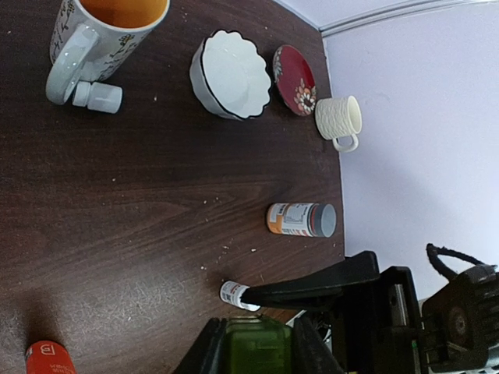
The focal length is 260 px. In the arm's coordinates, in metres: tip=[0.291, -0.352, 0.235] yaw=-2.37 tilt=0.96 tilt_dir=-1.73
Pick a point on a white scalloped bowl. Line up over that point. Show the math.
White scalloped bowl: at (229, 77)
Where the gripper would land: (100, 255)
Error right in the picture: about 0.165 m
Error up in the picture: about 0.255 m
Picture right, in the arm's axes = (cos(yaw), sin(yaw)) = (cos(-2.37), sin(-2.37)) = (-0.717, -0.697)
Picture up, in the arm's axes = (-sin(yaw), cos(yaw)) = (0.697, -0.717)
Move = error right * picture right + error up * picture up = 0.165 * (-0.717, -0.697) + 0.255 * (0.697, -0.717) = (0.059, -0.298) m
Target = tip + move = (0.291, -0.352) + (0.059, -0.298) = (0.350, -0.650) m
Length of the move = sqrt(0.059^2 + (-0.298)^2) = 0.304 m
Lined up already (within 0.02 m)? 0.304 >= 0.02, so no
